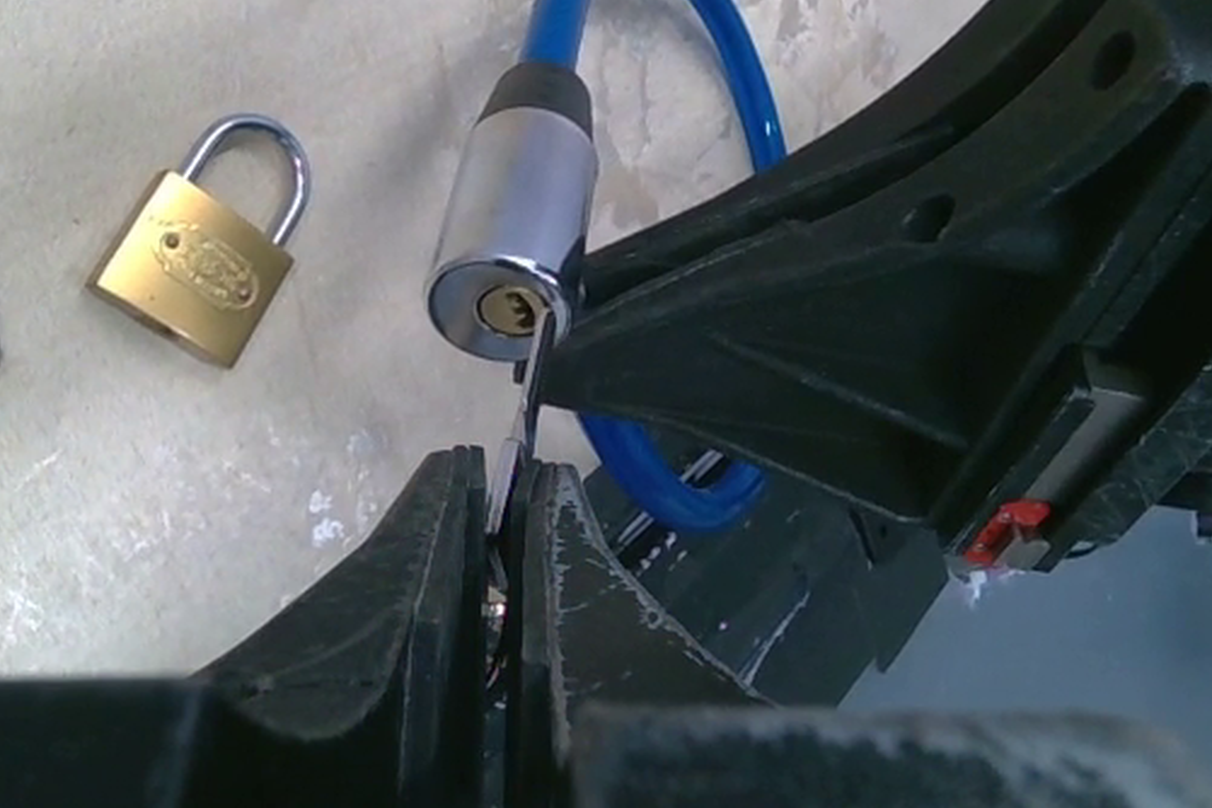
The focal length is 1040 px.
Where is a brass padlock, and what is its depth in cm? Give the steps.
Position in the image: (194, 269)
Opposite edges: (150, 188), (289, 267)
Size in pixels = √((289 - 150)² + (267 - 188)²) = 160 px
Actual size ≈ 3.5 cm
Depth = focal length · actual size / size in pixels = 1040 · 3.5 / 160 = 22.8 cm
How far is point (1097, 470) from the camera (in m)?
0.165
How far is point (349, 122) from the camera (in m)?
0.273
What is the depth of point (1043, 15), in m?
0.153
